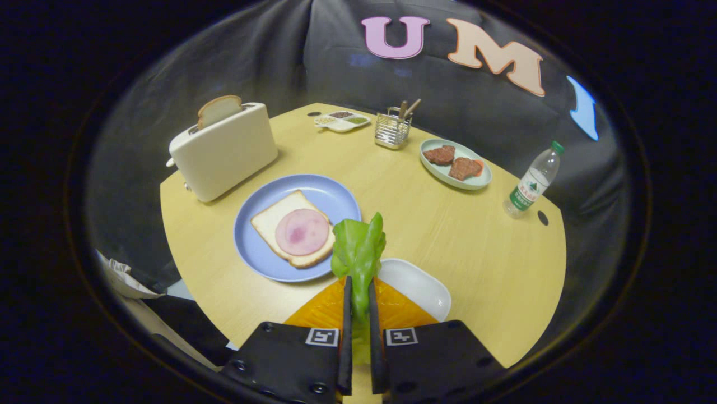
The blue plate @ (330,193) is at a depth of 31.8 centimetres.
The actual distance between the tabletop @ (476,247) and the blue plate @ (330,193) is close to 28.8 centimetres.
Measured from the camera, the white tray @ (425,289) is 22.6 centimetres away.
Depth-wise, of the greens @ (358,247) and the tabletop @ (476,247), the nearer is the greens.
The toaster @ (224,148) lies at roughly 25.0 centimetres from the camera.
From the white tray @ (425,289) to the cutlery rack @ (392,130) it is 39.9 centimetres.
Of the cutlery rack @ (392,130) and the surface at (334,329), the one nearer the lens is the surface at (334,329).
